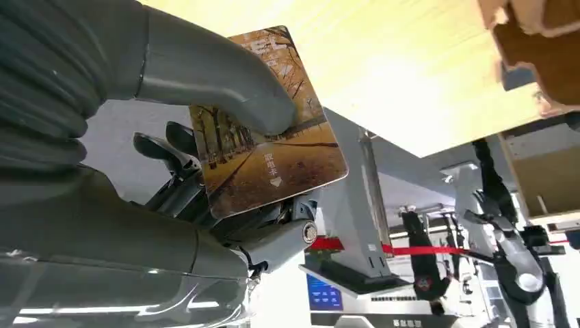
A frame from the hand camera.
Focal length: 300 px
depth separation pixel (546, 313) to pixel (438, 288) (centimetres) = 297
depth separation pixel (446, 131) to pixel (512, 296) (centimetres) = 97
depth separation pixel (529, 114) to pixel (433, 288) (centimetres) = 390
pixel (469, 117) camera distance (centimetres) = 45
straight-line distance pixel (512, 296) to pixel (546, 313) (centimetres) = 13
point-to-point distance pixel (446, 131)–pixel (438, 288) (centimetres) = 466
